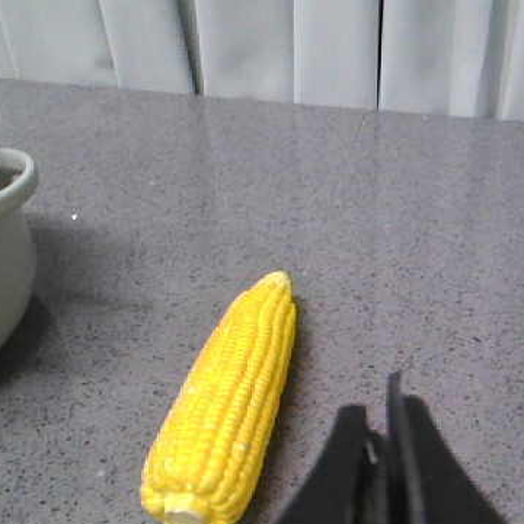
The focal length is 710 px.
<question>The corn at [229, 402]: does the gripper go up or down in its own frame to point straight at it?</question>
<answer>down</answer>
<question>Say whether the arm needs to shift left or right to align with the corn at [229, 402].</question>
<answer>left</answer>
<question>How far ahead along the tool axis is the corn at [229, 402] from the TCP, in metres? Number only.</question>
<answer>0.198</answer>
